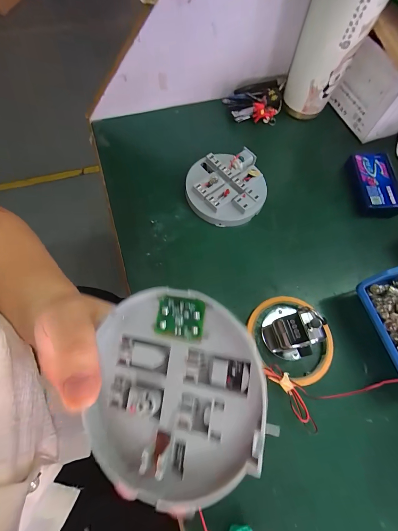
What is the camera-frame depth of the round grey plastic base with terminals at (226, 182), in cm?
32.9
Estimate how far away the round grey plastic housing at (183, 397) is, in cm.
14.2
